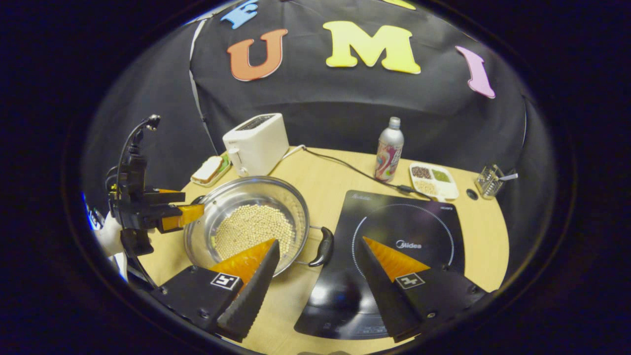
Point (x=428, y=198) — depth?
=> 13.5in.
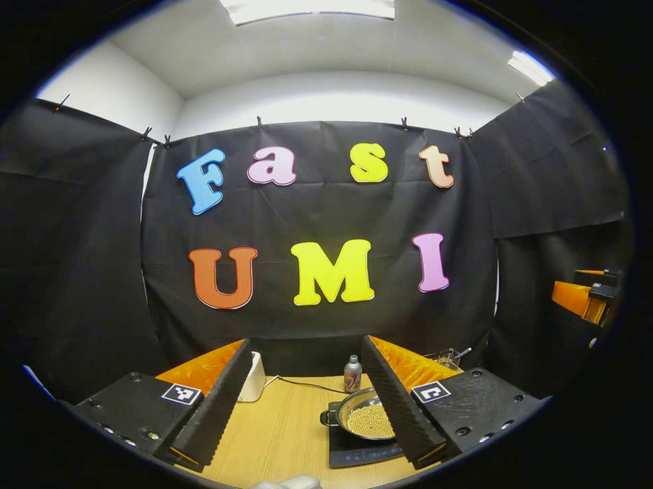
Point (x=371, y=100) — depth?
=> 43.6in.
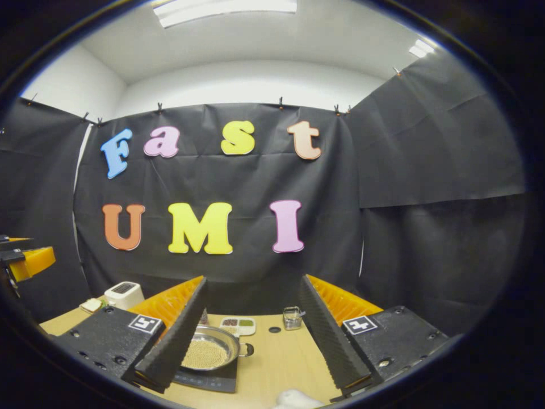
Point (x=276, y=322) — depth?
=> 28.0in.
